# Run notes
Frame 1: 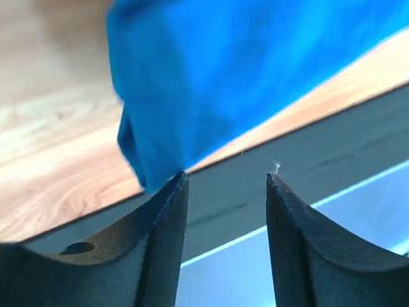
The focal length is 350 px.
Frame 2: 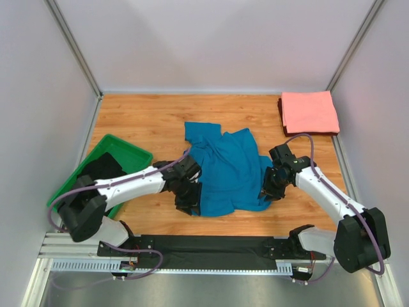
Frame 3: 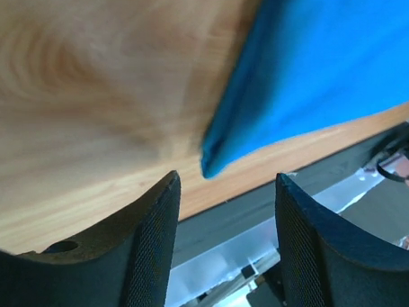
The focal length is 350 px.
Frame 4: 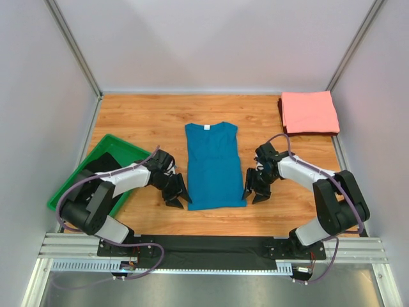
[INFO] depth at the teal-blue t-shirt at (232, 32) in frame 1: 11.9 cm
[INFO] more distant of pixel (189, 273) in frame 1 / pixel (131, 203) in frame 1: Pixel (189, 273) in frame 1
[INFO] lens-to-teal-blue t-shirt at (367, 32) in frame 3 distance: 12.4 cm
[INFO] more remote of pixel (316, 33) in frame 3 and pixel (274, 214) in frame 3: Pixel (274, 214) in frame 3
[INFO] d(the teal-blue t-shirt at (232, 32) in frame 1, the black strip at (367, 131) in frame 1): 18.6 cm
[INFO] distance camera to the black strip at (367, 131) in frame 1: 26.2 cm
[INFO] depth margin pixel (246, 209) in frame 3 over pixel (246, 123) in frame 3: 18.1 cm
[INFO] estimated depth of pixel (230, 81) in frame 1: 13.1 cm
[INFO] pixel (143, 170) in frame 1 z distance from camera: 13.8 cm
